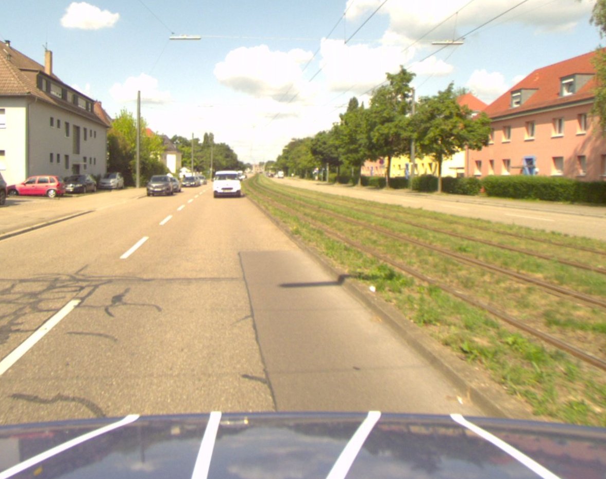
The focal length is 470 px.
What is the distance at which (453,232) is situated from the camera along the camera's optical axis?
1633cm

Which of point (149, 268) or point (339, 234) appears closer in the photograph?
point (149, 268)

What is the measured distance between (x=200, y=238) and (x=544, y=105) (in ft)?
119

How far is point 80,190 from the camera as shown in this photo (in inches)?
1235

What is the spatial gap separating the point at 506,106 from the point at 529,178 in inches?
352

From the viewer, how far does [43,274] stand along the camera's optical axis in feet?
25.0

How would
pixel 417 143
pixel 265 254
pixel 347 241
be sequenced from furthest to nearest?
pixel 417 143 > pixel 347 241 > pixel 265 254

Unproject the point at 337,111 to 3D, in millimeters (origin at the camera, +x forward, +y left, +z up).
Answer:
(50509, -3249, 13852)

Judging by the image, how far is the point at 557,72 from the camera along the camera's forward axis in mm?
43376

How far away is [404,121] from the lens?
166ft

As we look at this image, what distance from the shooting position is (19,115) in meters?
27.2

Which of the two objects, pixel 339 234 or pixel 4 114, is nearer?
pixel 339 234

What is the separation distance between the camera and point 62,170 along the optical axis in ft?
113

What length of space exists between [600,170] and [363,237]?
26.3 meters

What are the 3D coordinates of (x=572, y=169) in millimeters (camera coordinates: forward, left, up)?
(36250, -18022, 5132)

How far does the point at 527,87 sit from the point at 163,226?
42374mm

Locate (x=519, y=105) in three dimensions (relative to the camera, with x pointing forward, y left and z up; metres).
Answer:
(42.85, -17.72, 11.59)

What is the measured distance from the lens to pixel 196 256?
9498 millimetres

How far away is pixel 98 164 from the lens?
4491 centimetres

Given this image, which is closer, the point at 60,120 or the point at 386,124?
the point at 60,120

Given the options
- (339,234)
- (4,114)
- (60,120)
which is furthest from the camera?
(60,120)

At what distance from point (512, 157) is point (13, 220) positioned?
3944 cm

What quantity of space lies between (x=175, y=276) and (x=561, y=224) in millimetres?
19595
